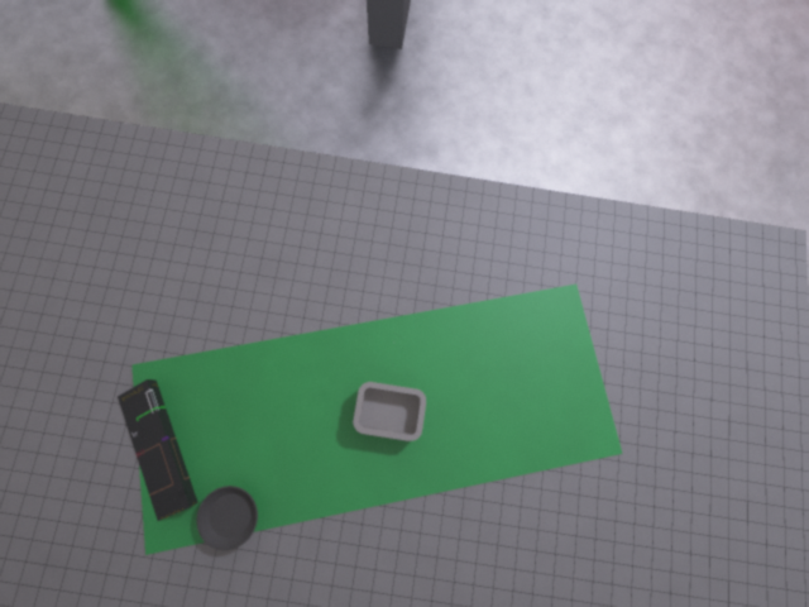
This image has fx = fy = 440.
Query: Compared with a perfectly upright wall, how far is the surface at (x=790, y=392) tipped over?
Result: 90 deg
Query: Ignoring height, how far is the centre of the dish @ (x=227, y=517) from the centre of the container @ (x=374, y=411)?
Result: 8 inches
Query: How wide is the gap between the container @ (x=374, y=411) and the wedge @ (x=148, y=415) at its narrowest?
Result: 8 inches
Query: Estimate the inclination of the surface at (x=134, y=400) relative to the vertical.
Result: 66 deg
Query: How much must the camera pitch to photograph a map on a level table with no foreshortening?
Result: 11 deg
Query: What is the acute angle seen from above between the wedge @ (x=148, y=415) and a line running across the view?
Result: 66 deg
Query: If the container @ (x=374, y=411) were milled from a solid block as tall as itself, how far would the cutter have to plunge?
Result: 1 inch
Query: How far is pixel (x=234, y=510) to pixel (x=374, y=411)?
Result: 7 inches
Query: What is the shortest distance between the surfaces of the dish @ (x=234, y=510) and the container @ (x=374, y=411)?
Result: 5 inches
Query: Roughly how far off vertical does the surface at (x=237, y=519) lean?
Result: 90 deg
